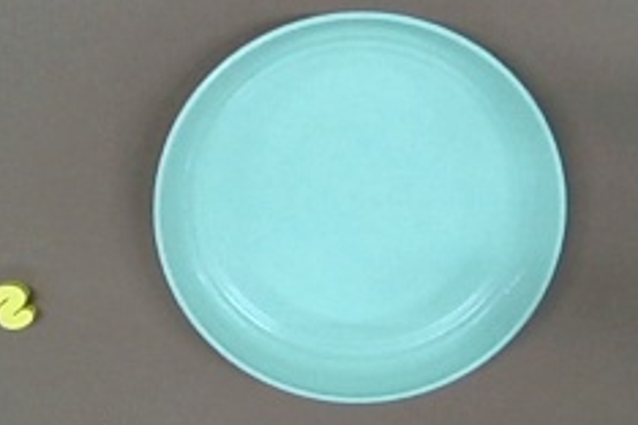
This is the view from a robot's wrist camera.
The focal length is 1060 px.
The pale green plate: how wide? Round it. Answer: about 0.20 metres
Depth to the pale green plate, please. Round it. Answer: about 0.53 metres
